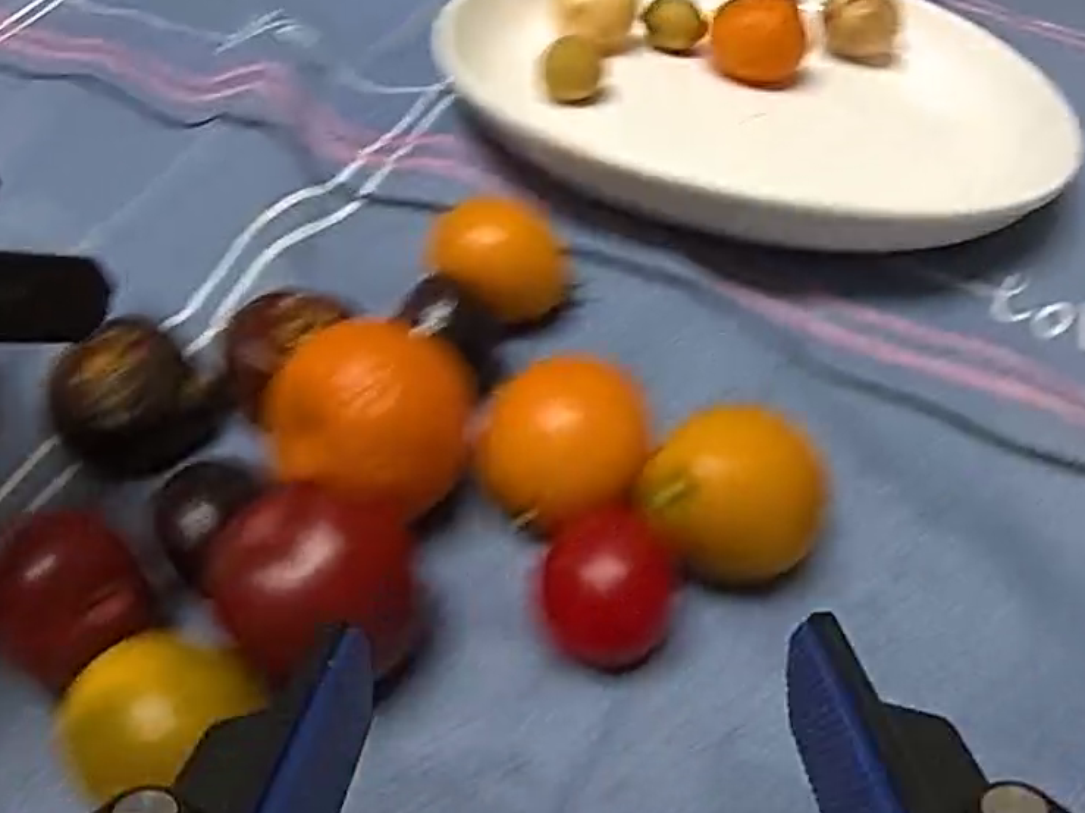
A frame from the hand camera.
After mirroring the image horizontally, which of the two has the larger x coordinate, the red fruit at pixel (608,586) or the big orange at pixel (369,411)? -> the big orange
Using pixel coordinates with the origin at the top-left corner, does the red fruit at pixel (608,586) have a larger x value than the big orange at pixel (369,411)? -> yes
